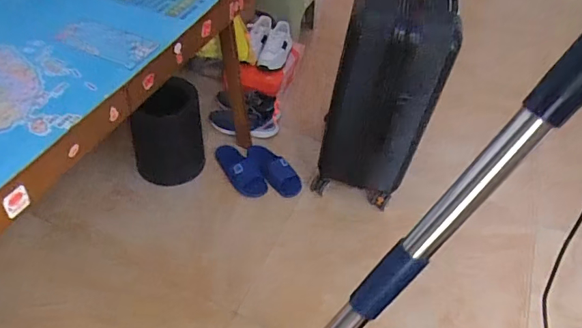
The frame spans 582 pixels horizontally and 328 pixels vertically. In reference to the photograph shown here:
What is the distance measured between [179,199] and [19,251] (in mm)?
516

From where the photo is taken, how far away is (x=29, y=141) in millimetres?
711

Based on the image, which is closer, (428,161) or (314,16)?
(428,161)

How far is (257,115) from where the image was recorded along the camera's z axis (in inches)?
73.47

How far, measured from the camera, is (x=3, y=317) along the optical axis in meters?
1.22

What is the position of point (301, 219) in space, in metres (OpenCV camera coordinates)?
(0.039, 0.201, 1.661)

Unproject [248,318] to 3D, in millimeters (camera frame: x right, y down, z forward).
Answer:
(-128, 458, 1364)

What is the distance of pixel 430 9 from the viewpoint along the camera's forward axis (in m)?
1.43

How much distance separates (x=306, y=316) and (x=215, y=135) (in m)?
0.81

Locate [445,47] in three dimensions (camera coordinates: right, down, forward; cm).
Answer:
(40.8, -30.7, 123.9)

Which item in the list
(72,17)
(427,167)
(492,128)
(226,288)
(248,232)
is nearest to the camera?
(72,17)

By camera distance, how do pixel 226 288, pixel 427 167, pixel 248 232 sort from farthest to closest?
1. pixel 427 167
2. pixel 248 232
3. pixel 226 288

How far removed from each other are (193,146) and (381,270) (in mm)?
1358

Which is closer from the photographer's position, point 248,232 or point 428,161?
point 248,232

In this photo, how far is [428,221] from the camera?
31.7 centimetres

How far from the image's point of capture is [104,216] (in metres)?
1.49

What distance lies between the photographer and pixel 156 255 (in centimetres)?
147.4

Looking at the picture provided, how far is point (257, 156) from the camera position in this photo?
69.20 inches

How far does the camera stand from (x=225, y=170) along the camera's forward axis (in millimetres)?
1732

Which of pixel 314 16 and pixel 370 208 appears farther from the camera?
pixel 314 16

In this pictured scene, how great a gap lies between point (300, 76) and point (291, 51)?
116 millimetres

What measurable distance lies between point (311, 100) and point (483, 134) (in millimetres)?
736

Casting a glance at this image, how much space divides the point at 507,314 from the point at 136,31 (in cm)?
136.3
